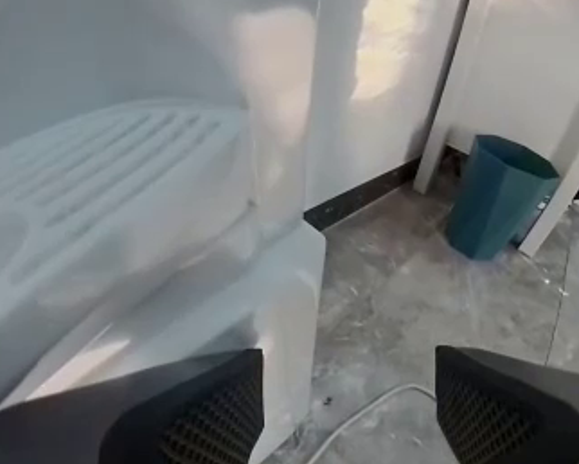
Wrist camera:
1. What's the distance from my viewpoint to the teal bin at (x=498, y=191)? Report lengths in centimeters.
Approximately 48.1 centimeters.
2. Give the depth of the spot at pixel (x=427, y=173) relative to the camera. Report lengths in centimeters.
81.5 centimeters or so.
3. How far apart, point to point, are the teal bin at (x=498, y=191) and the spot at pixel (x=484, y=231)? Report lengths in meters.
Roughly 0.123 meters in a straight line.
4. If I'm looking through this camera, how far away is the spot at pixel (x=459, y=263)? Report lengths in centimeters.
Close to 62.0 centimeters.
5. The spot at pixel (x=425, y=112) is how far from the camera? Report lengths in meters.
It's roughly 0.708 meters from the lens.
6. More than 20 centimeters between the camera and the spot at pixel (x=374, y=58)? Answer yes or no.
yes
